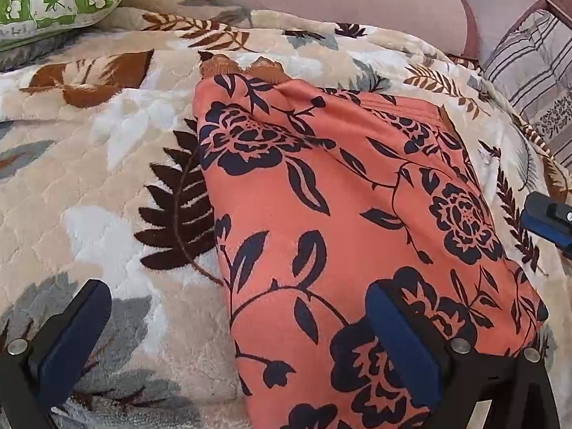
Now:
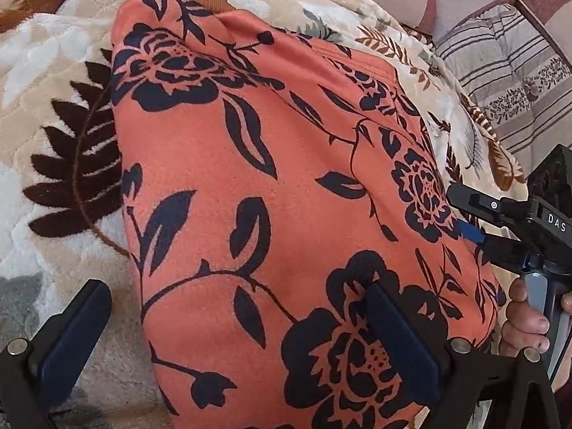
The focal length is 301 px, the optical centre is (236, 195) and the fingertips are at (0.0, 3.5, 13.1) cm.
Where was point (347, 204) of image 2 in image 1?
[388, 234]
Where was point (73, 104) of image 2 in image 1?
[168, 167]
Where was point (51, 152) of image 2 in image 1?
[155, 205]
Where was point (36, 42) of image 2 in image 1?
[128, 114]
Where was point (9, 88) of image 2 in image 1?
[111, 153]
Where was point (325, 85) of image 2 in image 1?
[372, 135]
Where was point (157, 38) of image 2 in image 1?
[231, 115]
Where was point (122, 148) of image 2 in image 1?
[214, 203]
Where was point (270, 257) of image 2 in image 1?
[324, 275]
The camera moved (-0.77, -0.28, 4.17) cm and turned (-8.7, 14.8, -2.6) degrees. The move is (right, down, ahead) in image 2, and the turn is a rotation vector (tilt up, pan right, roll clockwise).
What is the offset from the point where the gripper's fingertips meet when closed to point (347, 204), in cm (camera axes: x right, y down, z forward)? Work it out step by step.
In image 1: (388, 234)
Lens distortion: too large to triangulate
Estimated depth ≈ 11.6 cm
Right of the camera ≈ 4.5 cm
Down from the camera ≈ 0.4 cm
From the fingertips = (right, down, depth) − fingertips = (4.5, 0.4, 11.6) − (0.0, 3.5, 13.1) = (4.5, -3.1, -1.5) cm
Between the fingers? no
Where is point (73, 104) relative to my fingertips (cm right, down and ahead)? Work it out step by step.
In image 1: (168, 167)
Lens distortion: too large to triangulate
Estimated depth ≈ 14.7 cm
Right of the camera ≈ -9.2 cm
Down from the camera ≈ -5.2 cm
From the fingertips = (right, down, depth) − fingertips = (-9.2, -5.2, 14.7) − (0.0, 3.5, 13.1) = (-9.2, -8.7, 1.6) cm
Between the fingers? no
